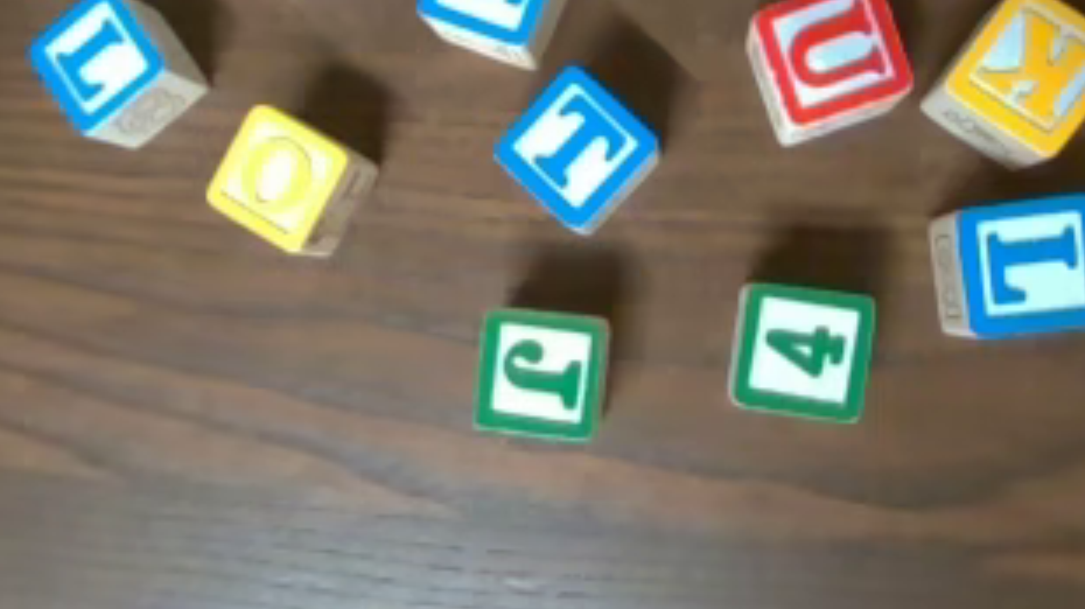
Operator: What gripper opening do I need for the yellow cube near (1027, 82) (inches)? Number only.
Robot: 1.2
